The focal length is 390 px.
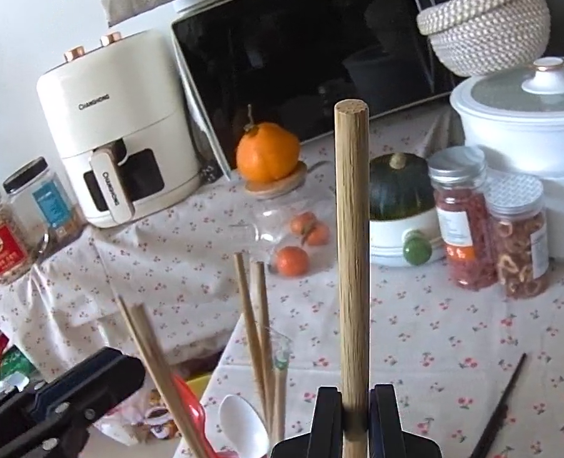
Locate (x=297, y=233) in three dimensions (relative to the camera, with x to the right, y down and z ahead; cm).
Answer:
(2.2, 0.6, 63.1)

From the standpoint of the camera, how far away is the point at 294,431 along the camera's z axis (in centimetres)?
40.2

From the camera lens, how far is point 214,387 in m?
0.49

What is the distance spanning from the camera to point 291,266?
0.61 m

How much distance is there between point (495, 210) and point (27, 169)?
75.0 cm

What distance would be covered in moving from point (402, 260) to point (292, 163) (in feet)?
0.59

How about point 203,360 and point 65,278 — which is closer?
point 65,278

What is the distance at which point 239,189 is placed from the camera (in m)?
0.75

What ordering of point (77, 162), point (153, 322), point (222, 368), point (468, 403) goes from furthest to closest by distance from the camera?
1. point (153, 322)
2. point (77, 162)
3. point (222, 368)
4. point (468, 403)

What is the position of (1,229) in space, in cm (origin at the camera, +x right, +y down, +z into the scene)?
(-50.2, -1.1, 70.9)

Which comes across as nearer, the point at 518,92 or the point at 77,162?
the point at 518,92

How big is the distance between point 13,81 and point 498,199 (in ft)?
3.19

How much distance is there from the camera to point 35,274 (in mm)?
738

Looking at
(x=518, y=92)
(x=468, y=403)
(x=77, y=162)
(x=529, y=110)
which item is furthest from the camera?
(x=77, y=162)

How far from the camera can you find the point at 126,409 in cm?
72.0

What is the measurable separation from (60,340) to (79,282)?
13.5cm

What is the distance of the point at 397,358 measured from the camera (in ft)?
1.42

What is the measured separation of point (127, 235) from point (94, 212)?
0.07 meters

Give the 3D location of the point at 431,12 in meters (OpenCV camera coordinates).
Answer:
(0.172, -0.270, 0.500)

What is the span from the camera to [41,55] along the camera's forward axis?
0.85 metres

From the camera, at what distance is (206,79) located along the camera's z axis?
0.63 metres

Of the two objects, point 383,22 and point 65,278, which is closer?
point 383,22

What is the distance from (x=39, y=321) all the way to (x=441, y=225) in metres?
0.71
